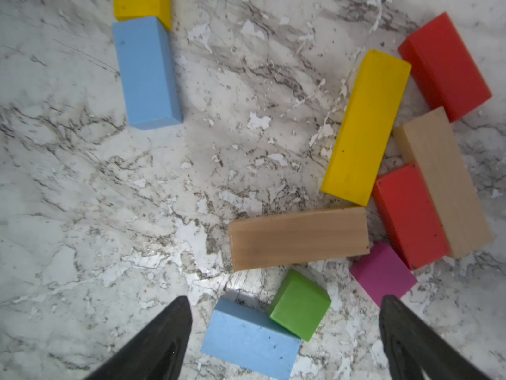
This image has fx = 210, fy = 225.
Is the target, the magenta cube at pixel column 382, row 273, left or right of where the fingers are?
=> Right.
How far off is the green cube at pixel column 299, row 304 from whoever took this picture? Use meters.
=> Roughly 0.139 m.
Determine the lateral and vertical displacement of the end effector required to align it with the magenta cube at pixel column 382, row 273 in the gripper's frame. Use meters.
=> Right by 0.066 m; down by 0.020 m.
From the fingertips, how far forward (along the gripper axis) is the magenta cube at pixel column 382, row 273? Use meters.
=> Roughly 0.039 m.
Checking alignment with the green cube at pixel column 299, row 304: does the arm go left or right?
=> Right.
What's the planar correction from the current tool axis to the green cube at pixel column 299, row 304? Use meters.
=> Right by 0.012 m; down by 0.037 m.
